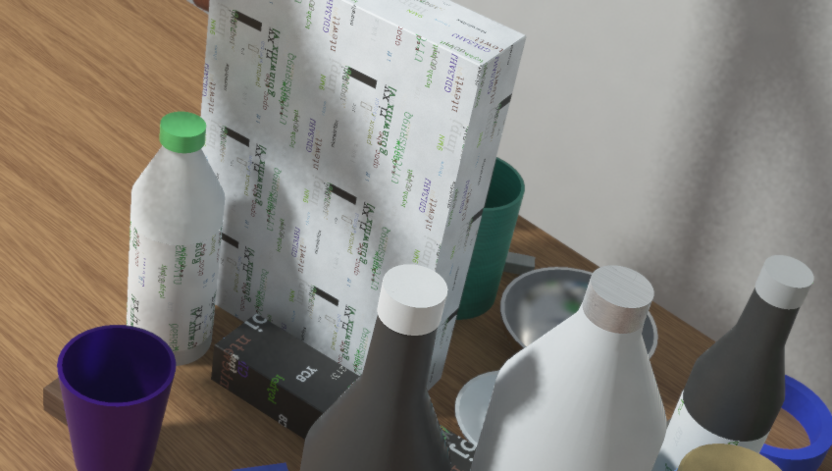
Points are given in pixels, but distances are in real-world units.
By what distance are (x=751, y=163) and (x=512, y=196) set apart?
47.8cm

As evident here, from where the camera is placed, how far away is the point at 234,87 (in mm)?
873

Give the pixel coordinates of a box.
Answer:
[350, 155]

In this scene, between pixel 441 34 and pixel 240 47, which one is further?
pixel 240 47

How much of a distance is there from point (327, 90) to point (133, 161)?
0.352 metres

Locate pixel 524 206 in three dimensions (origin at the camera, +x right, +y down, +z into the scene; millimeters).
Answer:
(139, -37, 1643)

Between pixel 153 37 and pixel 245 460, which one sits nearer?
pixel 245 460

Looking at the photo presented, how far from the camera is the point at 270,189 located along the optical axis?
900mm

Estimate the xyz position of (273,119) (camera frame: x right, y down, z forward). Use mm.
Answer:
(-97, -79, 867)

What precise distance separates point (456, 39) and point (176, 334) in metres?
0.309

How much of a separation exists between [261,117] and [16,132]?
354mm

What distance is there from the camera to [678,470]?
732 mm

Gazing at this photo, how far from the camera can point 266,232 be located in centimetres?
92.2

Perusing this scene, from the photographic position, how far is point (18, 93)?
117.3 cm

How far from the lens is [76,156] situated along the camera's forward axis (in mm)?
1113

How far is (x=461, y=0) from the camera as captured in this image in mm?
1581

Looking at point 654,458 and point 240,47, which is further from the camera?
point 240,47

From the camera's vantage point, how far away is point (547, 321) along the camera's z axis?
1.040m

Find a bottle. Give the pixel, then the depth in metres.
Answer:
(176, 240), 0.862 metres
